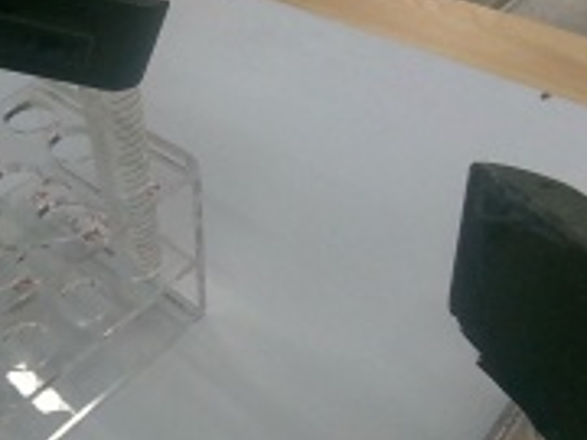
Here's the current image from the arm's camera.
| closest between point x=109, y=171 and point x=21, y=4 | point x=21, y=4 |
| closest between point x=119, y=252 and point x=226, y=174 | point x=119, y=252 |
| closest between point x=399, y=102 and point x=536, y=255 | point x=536, y=255 |
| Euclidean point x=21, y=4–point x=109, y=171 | 63 mm |
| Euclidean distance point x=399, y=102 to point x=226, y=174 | 99 mm |
